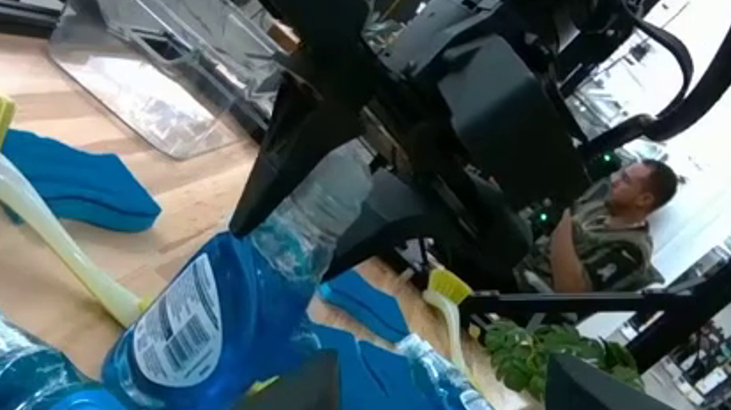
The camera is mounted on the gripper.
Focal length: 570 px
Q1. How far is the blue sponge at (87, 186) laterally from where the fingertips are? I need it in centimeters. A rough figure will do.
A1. 22 cm left

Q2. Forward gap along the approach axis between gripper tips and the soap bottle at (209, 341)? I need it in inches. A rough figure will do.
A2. 5 in

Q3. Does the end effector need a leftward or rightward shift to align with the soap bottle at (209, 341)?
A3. Left

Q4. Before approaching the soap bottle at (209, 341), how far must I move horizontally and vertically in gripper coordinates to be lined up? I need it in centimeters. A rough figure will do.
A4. 10 cm left; 5 cm down

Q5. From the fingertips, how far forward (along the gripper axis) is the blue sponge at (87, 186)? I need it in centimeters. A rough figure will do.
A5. 28 cm

